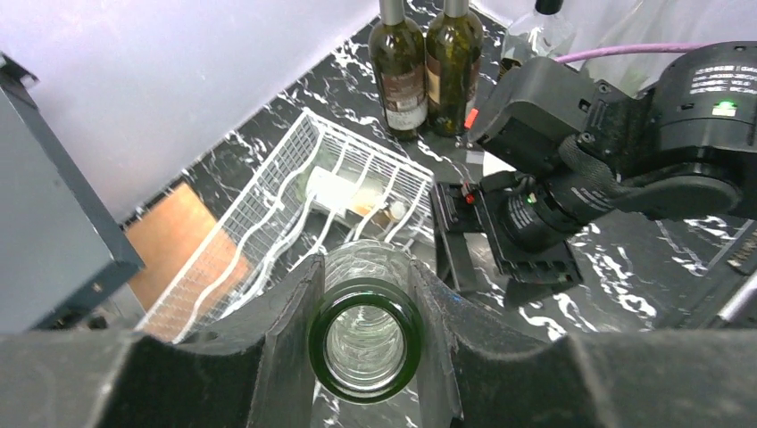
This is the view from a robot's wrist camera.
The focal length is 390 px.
camera frame is x right, y down, z forward. where is the bottle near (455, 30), in meters?

0.103, -0.229, 0.468

With axes x right, y down, z forward, give the vector in meters that goes from the camera to the label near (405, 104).

0.050, -0.166, 0.566

